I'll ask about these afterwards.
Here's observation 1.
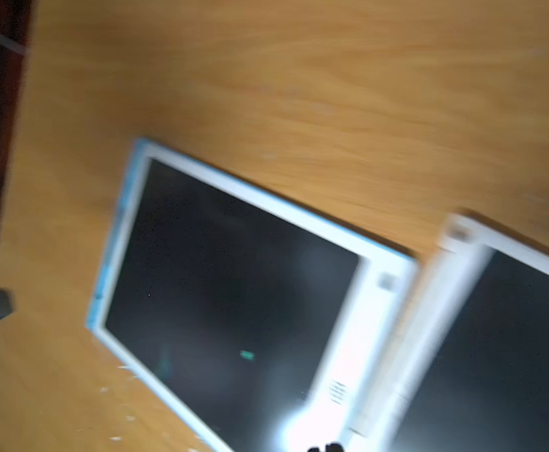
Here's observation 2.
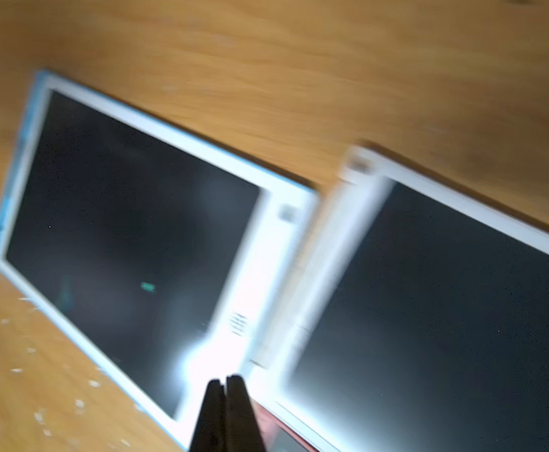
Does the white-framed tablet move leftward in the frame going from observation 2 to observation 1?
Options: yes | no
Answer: no
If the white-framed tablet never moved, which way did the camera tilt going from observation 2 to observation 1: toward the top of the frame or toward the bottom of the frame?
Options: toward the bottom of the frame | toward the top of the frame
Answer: toward the top of the frame
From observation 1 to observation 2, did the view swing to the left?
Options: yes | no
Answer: no
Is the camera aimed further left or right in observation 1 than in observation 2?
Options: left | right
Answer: left
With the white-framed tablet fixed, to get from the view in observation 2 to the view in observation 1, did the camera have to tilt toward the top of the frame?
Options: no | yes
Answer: yes
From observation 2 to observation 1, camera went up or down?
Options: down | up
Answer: up
